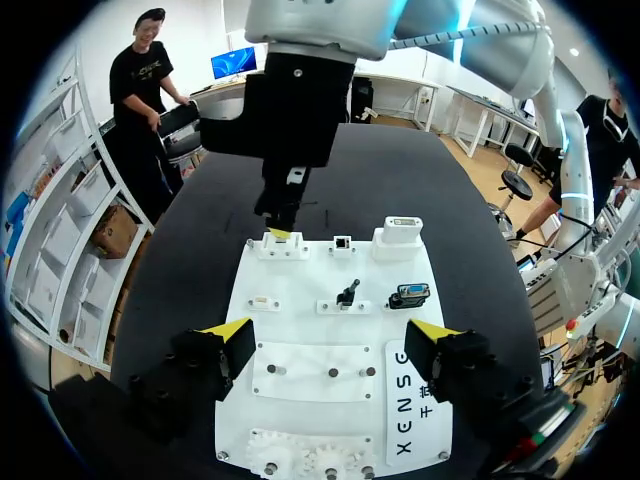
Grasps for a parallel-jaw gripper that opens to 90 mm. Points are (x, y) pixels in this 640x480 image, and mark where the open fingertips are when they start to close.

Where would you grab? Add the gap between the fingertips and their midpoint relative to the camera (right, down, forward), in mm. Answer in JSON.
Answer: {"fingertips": [[365, 235], [430, 243]], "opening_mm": 85, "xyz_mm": [86, -6, 252]}

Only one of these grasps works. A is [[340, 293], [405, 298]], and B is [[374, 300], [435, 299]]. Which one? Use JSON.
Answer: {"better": "B", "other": "finger_hits_object"}

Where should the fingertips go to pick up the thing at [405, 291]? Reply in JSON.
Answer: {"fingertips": [[380, 283], [432, 318]]}

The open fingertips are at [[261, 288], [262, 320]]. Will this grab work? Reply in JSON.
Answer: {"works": true}

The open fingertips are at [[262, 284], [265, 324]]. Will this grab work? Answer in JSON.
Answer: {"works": true}

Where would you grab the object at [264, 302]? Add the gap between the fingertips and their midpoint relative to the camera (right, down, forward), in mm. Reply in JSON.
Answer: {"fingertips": [[258, 290], [262, 319]], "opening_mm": 38, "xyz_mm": [-80, 69, 228]}

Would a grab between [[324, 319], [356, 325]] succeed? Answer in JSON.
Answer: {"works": false, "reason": "misses"}

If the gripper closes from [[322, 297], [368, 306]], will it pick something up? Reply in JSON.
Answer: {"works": true}

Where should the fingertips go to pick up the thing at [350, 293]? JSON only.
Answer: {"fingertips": [[330, 292], [363, 302]]}

